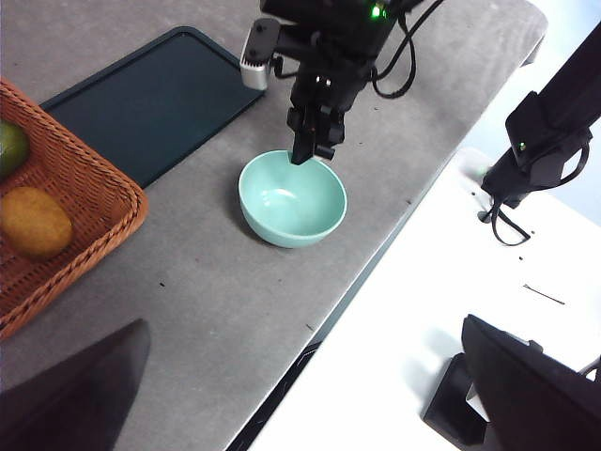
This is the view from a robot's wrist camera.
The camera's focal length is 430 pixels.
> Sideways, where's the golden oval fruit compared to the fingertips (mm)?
Something like 248 millimetres left.
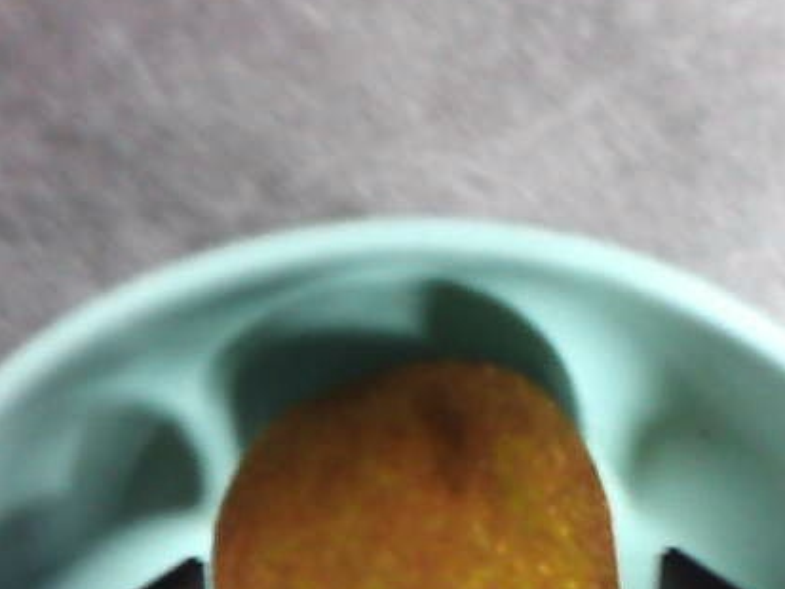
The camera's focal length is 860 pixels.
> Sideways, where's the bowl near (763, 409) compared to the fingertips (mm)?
Something like 46 millimetres right.
